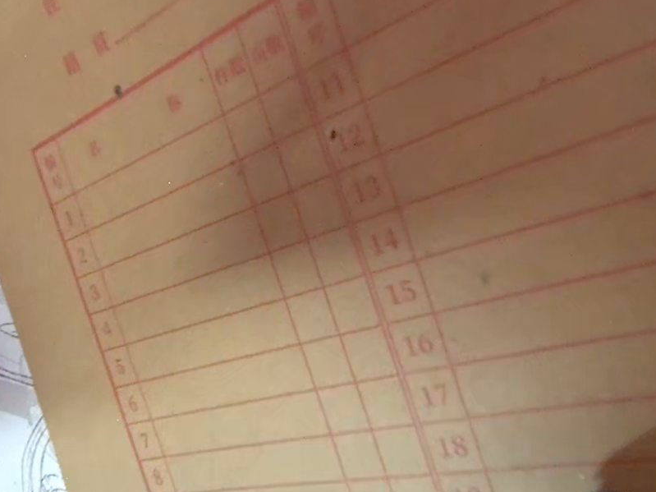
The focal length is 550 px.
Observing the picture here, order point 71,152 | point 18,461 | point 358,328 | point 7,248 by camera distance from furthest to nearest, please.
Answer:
point 18,461, point 7,248, point 71,152, point 358,328

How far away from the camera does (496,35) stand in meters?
0.094

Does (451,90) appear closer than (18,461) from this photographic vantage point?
Yes

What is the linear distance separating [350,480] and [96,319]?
0.269 feet

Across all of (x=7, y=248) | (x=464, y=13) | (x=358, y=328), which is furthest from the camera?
(x=7, y=248)

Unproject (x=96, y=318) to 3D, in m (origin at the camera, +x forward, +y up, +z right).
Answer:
(0.156, -0.019, -0.066)

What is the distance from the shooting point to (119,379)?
157mm

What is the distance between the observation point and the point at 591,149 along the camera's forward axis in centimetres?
9.1

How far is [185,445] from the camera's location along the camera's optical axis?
15.0 centimetres

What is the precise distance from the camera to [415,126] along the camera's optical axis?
0.340 feet

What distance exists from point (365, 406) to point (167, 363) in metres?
0.056

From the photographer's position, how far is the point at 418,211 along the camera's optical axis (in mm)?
107

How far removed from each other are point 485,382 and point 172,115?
0.088 m

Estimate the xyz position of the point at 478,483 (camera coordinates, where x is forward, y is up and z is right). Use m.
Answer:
(0.114, -0.044, 0.030)

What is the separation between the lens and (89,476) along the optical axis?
0.172 m

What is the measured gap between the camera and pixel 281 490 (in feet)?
0.454

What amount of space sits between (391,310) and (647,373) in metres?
0.046

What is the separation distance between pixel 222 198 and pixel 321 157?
0.092ft

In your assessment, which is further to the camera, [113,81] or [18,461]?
[18,461]

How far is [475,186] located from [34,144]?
0.123 metres

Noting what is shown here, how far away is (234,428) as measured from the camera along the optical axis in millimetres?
141

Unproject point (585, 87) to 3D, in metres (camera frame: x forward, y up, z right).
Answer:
(0.090, 0.024, 0.041)

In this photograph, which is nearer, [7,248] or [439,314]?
[439,314]
